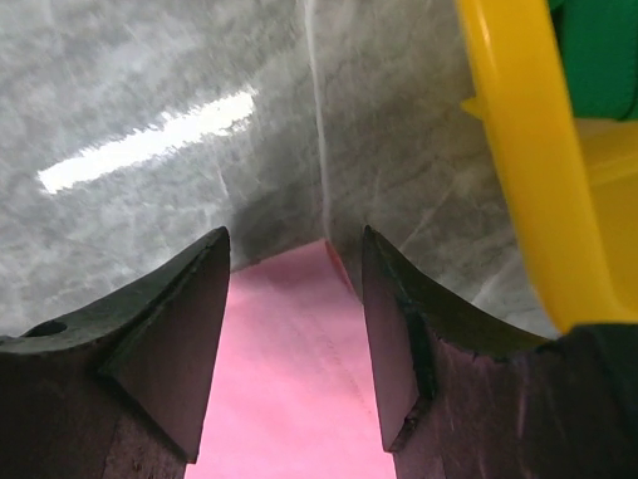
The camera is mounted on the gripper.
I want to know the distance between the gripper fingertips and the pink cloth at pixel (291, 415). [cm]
7

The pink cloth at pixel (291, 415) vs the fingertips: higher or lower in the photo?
lower

